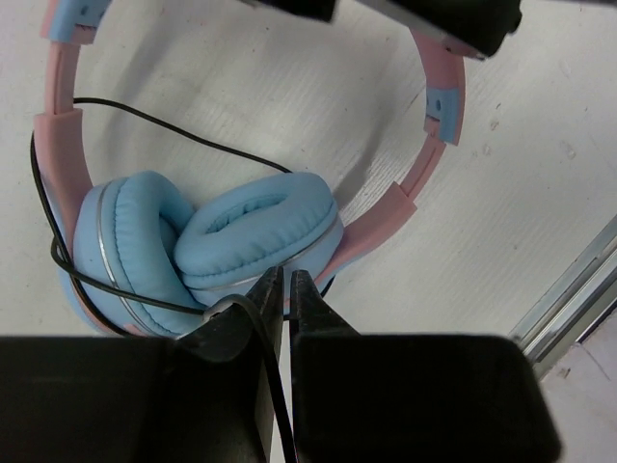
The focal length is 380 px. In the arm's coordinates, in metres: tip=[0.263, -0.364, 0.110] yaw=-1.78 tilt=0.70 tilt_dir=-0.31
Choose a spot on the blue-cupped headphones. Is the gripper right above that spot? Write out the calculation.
Blue-cupped headphones: pixel (253, 236)
Going straight down, the gripper lands at: (286, 266)
Offset right in the picture: about -0.014 m
Offset up in the picture: about 0.013 m
Picture right, in the arm's axes = (cos(yaw), sin(yaw)) = (cos(-1.78), sin(-1.78)) = (-0.208, -0.978)
Picture up, in the arm's axes = (-sin(yaw), cos(yaw)) = (0.978, -0.208)
Move = offset right * picture right + offset up * picture up = -0.014 * (-0.208, -0.978) + 0.013 * (0.978, -0.208) = (0.016, 0.011) m
New position = tip + move = (0.263, -0.364) + (0.016, 0.011) = (0.279, -0.353) m
Length of the move = sqrt(0.016^2 + 0.011^2) = 0.019 m
Lined up (within 0.02 m)? 0.019 < 0.02, so yes
